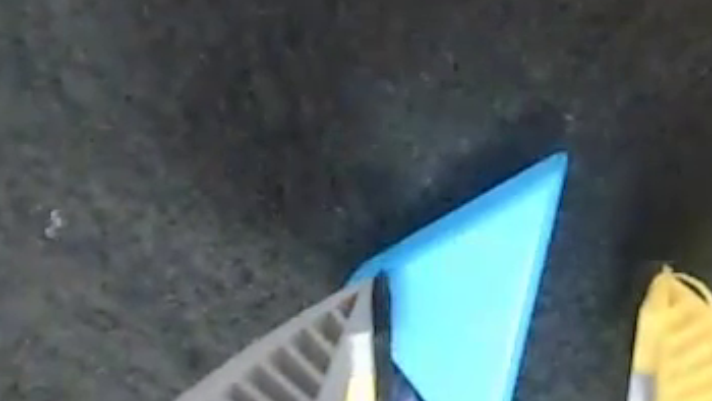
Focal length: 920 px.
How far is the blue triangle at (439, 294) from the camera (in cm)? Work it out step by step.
Real size ≈ 2.3 cm
Opposite edges: (352, 274), (532, 317)
Size in pixels = √((532 - 352)² + (317 - 274)²) = 185 px
Distance = focal length × real size / size in pixels = 920 × 2.3 / 185 = 11.4 cm
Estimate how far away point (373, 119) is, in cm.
10.9
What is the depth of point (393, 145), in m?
0.110
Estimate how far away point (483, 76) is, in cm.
10.7
